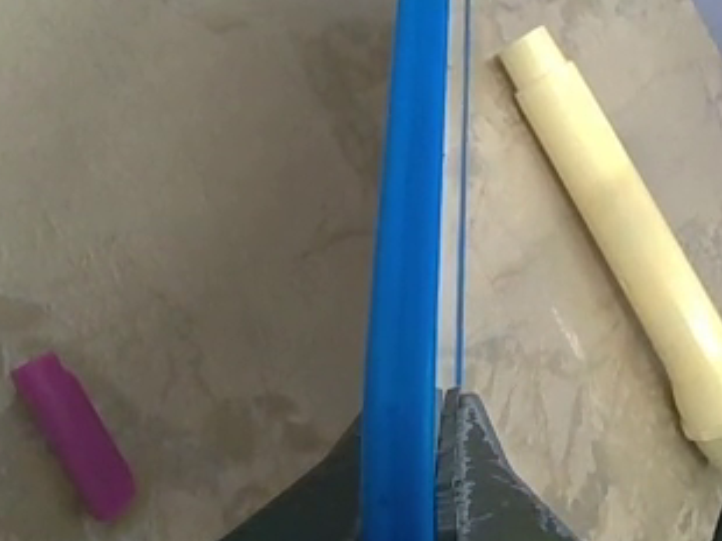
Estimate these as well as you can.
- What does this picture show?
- A long blue object stands out in front of a dark gripper, with a pale yellow tube-like object and a short purple one lying on a brownish surface.
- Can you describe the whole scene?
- A brownish, patchy surface is seen from above, with a long blue object running down the middle of the view to the dark gripper at the bottom. A long pale yellow tube-like piece lies at an angle on the right, and a short purple piece lies at the lower left.
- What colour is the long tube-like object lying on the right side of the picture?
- Pale yellow
- How far into the scene is the small purple cap at pixel (75, 439), counting from the camera (m)?
- I'd estimate 0.216 m.
